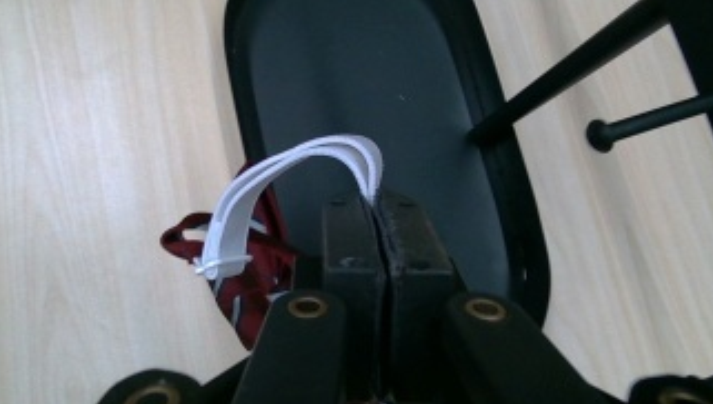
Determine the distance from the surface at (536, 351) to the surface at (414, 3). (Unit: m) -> 0.300
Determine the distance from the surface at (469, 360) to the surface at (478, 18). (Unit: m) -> 0.273
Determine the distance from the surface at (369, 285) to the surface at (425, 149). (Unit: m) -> 0.239
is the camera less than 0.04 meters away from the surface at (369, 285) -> No
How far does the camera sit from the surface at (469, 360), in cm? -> 6.3
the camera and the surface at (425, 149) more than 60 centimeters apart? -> No
